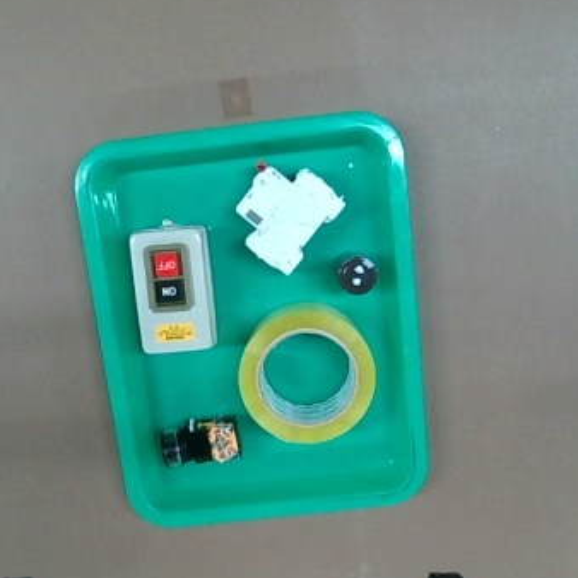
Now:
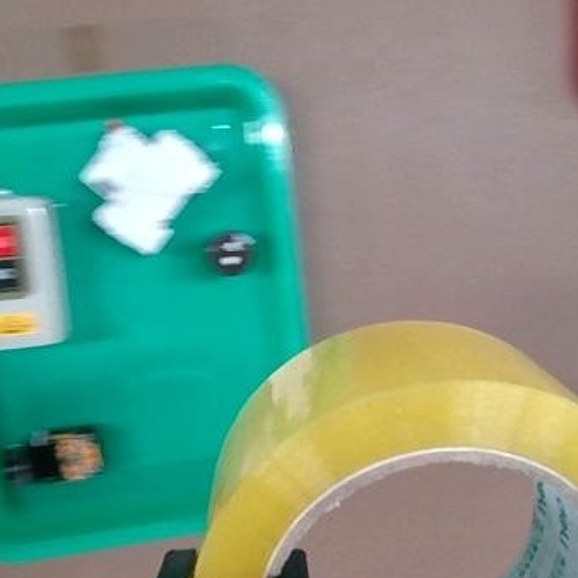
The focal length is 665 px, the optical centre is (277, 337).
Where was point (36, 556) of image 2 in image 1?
[186, 522]
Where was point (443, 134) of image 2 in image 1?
[552, 165]
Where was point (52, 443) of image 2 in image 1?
[204, 429]
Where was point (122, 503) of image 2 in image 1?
[256, 482]
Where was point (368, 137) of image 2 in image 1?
[481, 169]
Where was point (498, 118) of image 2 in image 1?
out of view
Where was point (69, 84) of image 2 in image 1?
[225, 133]
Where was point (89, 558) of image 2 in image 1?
[227, 527]
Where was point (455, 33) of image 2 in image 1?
[566, 73]
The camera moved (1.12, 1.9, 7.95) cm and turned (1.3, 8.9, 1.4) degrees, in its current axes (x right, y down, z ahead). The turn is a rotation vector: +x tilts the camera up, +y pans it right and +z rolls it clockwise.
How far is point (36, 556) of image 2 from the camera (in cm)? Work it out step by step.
In image 1: (186, 522)
Lens distortion: small
Corrected for the turn = (186, 522) rotated by (-1.3, -8.9, -1.4) degrees = (82, 549)
Disparity in x = 82 − 36 = 46 px
Pixels from centre = 82 − 277 = -195 px
Depth = (focal length × move right − pixels from centre × move ahead) ÷ disparity = (665 × 1.12 − (-195) × 7.95) ÷ 46 = (744.8 − (-1550.25)) ÷ 46 = 2295.05 ÷ 46 = 49.9 cm
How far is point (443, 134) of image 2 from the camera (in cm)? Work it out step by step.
In image 1: (552, 165)
Lens distortion: small
Corrected for the turn = (552, 165) rotated by (-1.3, -8.9, -1.4) degrees = (433, 184)
Disparity in y = 184 − 134 = 50 px
Pixels from centre = 184 − 337 = -153 px
Depth = (focal length × move down − pixels from centre × move ahead) ÷ disparity = (665 × 1.9 − (-153) × 7.95) ÷ 50 = (1263.5 − (-1216.35)) ÷ 50 = 2479.85 ÷ 50 = 49.6 cm
